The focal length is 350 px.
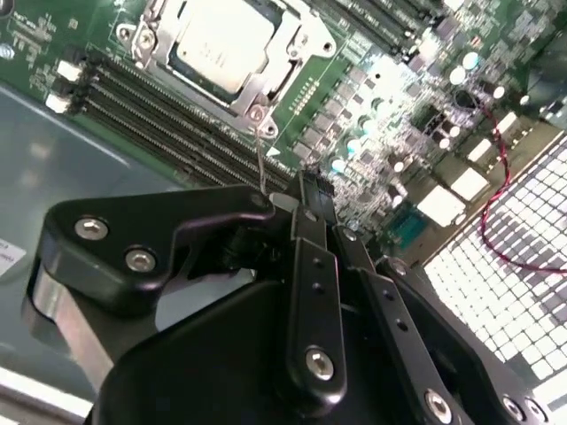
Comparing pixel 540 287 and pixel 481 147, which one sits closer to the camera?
pixel 540 287

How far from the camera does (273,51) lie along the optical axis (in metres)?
0.184

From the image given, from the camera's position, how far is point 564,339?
0.124 m

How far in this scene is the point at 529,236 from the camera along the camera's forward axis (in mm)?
160

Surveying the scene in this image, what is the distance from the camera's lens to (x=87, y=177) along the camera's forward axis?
0.643ft

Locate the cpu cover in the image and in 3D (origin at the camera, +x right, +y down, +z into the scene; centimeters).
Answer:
(267, 84), at (-0.8, -6.9, 19.2)

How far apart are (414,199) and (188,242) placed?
0.506 ft

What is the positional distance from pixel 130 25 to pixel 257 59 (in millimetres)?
70

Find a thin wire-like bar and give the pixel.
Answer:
[261,167]

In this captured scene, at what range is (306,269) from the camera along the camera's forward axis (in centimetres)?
8.9

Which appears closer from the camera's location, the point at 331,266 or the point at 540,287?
the point at 331,266

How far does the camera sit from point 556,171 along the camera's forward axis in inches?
6.50

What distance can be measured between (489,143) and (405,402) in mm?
176

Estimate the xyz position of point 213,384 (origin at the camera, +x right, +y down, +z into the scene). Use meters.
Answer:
(-0.012, 0.030, 0.060)

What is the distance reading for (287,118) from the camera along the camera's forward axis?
0.678 feet

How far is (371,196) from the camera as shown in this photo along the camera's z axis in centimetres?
22.8

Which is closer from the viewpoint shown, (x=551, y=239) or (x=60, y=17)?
(x=551, y=239)

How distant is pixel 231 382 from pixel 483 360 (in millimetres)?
65

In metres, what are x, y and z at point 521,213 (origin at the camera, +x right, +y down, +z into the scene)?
(0.117, 0.002, 0.170)
